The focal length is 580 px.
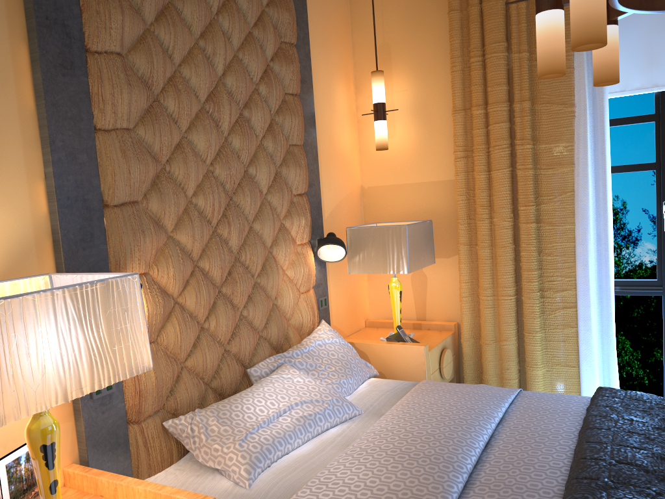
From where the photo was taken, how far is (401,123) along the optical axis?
4121 millimetres

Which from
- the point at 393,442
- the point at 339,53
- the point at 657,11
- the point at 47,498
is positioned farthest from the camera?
the point at 339,53

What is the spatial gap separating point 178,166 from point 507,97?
213cm

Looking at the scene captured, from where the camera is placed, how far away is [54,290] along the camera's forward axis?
1.45 meters

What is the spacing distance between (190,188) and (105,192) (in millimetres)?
450

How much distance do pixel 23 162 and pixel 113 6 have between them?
715 millimetres

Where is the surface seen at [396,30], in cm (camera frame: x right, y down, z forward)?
(45, -162, 405)

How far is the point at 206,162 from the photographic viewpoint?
273 cm

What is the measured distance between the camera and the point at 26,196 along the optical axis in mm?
2013

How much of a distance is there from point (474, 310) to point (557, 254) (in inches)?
25.7

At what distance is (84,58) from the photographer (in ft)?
7.11

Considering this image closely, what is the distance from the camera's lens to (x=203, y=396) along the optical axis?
8.76 ft

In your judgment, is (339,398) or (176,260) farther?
(339,398)

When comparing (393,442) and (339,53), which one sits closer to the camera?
(393,442)

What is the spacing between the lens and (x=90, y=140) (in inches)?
86.0

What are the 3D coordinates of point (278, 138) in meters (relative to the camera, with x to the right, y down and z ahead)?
(-0.30, -0.68, 3.21)

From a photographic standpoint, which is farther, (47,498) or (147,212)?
(147,212)

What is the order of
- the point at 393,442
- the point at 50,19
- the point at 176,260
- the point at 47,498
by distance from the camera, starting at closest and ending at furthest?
the point at 47,498
the point at 50,19
the point at 393,442
the point at 176,260

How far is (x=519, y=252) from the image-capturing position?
3.70 meters

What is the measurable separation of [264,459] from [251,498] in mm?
183

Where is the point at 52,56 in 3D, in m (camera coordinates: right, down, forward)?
(-1.00, -0.73, 2.05)

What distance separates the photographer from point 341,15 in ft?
13.4

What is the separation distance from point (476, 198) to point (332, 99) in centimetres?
119
